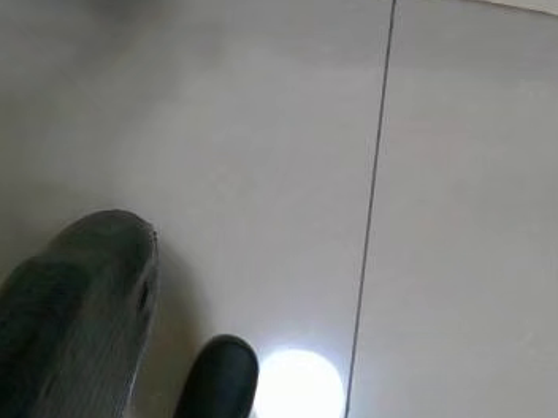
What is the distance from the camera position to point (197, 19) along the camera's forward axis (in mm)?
681

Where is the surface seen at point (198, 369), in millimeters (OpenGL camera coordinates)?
(-80, -163, -660)

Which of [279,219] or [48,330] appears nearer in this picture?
[48,330]

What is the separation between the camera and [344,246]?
2.255 ft

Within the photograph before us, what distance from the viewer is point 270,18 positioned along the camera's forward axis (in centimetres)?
68.7

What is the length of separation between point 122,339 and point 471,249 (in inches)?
25.76

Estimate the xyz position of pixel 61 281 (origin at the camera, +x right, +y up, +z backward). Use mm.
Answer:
(-25, -8, -75)

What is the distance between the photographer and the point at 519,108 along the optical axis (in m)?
0.705

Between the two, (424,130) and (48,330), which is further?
(424,130)

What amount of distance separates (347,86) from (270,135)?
102 mm

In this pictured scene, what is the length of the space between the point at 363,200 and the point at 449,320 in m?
0.162

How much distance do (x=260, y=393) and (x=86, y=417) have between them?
2.036ft

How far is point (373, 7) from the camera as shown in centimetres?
69.7

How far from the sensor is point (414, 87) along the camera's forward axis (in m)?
0.699

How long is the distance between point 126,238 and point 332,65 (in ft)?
2.053

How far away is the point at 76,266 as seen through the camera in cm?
7.8

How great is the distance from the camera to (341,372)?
682 millimetres

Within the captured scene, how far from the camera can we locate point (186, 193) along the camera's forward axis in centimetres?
67.7

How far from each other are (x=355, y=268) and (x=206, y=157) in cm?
19.9

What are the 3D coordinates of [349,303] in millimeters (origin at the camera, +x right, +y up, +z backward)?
(76, -101, -685)
